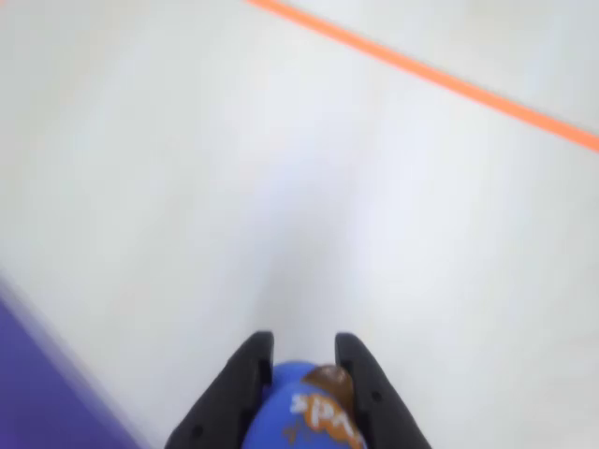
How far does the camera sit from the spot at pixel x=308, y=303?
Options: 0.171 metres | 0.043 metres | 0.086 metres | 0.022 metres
0.171 metres
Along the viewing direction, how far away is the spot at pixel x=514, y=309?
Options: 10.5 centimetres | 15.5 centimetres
15.5 centimetres
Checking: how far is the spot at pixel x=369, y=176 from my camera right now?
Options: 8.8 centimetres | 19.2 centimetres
19.2 centimetres
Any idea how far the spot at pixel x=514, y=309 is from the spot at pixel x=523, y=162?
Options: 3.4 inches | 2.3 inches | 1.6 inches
3.4 inches
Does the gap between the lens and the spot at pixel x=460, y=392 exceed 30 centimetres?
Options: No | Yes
No
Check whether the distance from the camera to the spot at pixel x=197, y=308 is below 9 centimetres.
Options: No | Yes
No
